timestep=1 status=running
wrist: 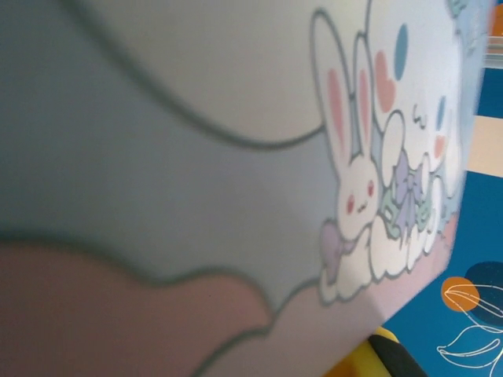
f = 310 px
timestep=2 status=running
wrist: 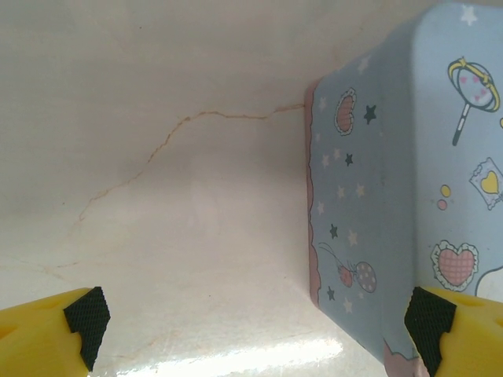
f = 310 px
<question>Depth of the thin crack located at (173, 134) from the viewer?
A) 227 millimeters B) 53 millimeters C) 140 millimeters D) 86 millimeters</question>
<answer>C</answer>
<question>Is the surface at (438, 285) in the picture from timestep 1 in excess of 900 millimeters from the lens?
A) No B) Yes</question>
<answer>A</answer>
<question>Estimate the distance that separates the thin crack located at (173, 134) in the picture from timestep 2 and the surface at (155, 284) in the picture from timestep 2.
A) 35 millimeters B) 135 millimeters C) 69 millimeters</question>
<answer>C</answer>
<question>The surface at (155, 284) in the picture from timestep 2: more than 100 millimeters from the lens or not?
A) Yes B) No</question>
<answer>A</answer>
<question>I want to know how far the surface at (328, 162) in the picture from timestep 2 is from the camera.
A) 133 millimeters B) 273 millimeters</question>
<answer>A</answer>
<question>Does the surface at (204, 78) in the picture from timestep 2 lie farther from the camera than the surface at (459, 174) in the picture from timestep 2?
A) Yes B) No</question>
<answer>A</answer>
